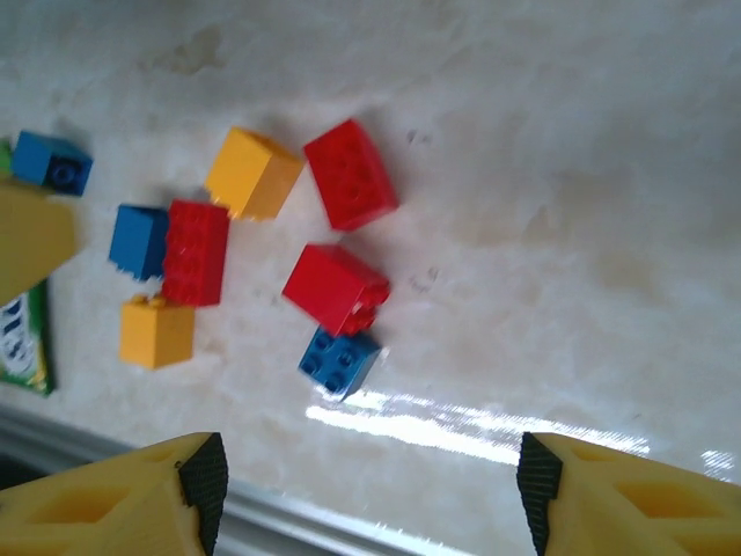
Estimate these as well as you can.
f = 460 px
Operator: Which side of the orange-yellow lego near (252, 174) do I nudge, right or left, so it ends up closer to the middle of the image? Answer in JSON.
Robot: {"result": "left"}
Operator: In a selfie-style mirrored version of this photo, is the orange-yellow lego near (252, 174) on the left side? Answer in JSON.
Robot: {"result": "no"}
